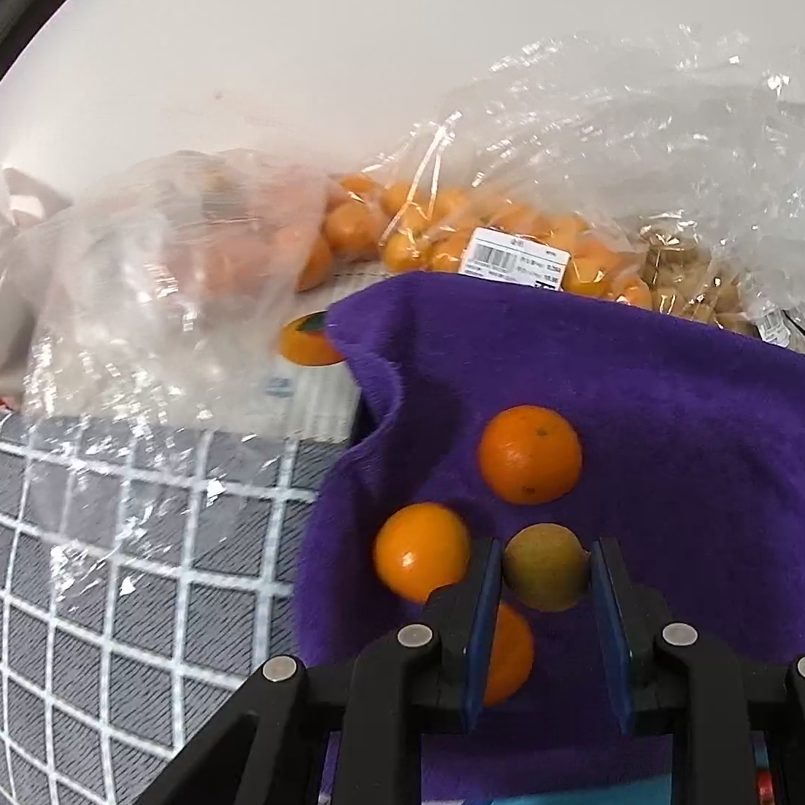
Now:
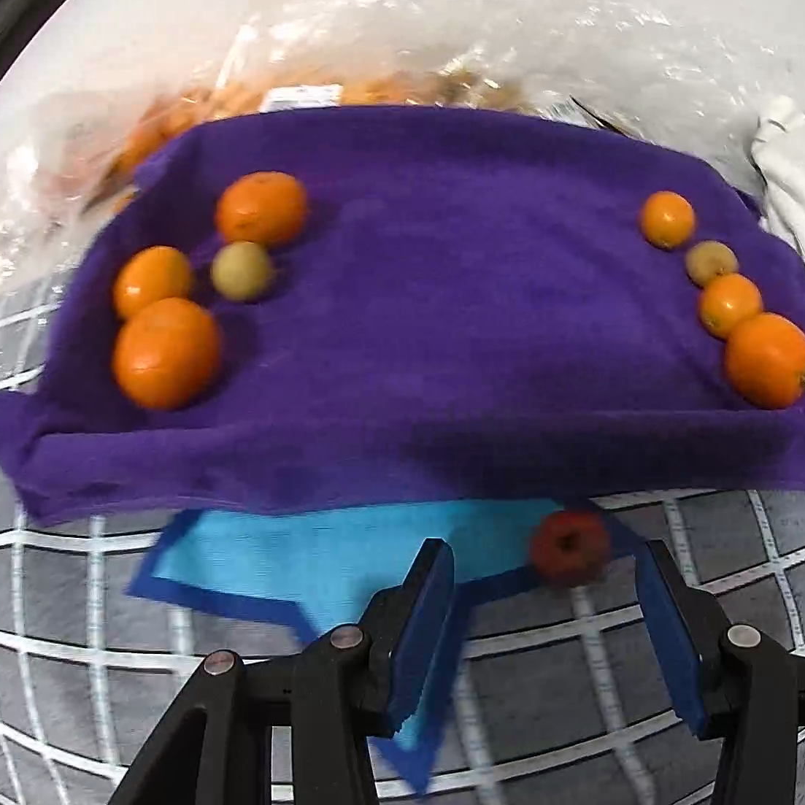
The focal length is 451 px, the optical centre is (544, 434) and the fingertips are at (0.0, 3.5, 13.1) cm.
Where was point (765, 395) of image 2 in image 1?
out of view
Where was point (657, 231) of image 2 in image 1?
out of view
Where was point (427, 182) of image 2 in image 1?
[658, 408]
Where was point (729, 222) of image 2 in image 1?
out of view
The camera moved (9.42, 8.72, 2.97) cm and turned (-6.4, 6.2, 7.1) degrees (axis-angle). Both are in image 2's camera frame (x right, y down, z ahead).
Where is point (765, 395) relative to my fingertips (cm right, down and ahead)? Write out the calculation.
Match in image 1: out of view, so can't triangulate
Estimated depth ~ 17.2 cm
Right of the camera ~ 9.3 cm
Down from the camera ~ -1.7 cm
Offset = (right, down, depth) - fingertips = (9.3, -1.7, 17.2) - (0.0, 3.5, 13.1) = (9.3, -5.2, 4.1) cm
Between the fingers? no
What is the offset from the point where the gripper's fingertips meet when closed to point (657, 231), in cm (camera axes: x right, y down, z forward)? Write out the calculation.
Match in image 1: out of view, so can't triangulate
Estimated depth ~ 21.7 cm
Right of the camera ~ 6.0 cm
Down from the camera ~ -10.8 cm
Offset = (right, down, depth) - fingertips = (6.0, -10.8, 21.7) - (0.0, 3.5, 13.1) = (6.0, -14.3, 8.6) cm
Between the fingers? no
